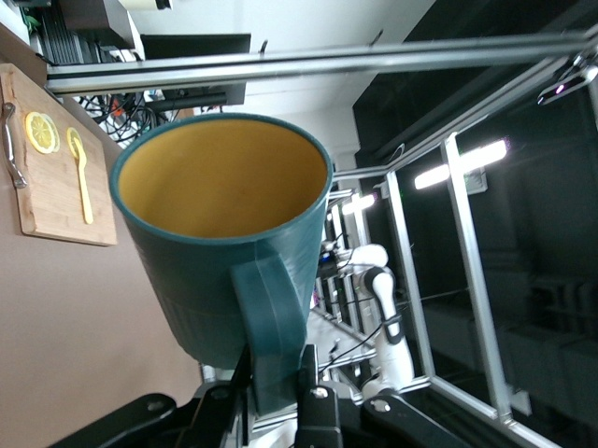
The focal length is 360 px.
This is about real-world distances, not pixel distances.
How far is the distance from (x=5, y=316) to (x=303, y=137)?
1.468 ft

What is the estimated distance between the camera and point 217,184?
165 mm

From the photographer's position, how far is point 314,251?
0.440 feet

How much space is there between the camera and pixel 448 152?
1493 millimetres

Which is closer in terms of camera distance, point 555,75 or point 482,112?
point 555,75

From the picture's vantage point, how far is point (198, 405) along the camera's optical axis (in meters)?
0.112

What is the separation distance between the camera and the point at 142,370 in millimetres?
880

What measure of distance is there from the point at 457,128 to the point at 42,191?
1.342 m

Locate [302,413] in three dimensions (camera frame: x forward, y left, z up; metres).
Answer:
(0.105, 0.000, -0.054)

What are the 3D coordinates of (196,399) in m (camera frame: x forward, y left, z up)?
(0.120, 0.035, -0.057)

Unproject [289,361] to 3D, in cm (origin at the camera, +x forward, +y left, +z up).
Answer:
(11.9, 0.4, -4.4)

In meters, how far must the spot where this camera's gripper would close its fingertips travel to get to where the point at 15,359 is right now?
0.416

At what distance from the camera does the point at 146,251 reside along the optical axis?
116 mm

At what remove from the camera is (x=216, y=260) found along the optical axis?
0.108 m

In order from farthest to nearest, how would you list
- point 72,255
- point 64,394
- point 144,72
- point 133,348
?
1. point 133,348
2. point 144,72
3. point 72,255
4. point 64,394

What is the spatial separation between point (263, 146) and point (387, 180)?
197.6 cm

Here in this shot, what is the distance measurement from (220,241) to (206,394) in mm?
53

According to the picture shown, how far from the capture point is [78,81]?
0.625m

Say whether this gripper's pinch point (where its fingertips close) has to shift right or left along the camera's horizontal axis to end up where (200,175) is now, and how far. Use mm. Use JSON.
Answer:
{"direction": "left", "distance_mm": 34}

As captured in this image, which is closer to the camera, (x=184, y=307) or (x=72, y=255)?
(x=184, y=307)

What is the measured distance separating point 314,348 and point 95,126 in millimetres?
911

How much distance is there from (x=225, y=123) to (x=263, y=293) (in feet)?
0.257

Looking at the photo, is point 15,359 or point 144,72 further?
point 144,72

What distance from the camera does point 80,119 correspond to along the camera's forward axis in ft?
2.511

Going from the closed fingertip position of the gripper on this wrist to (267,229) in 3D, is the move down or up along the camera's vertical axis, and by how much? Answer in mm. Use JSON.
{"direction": "up", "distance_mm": 62}

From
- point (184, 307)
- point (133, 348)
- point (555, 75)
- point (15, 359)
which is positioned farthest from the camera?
point (555, 75)

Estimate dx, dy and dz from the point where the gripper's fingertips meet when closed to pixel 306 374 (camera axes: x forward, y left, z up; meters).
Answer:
(-0.031, -0.012, 0.008)
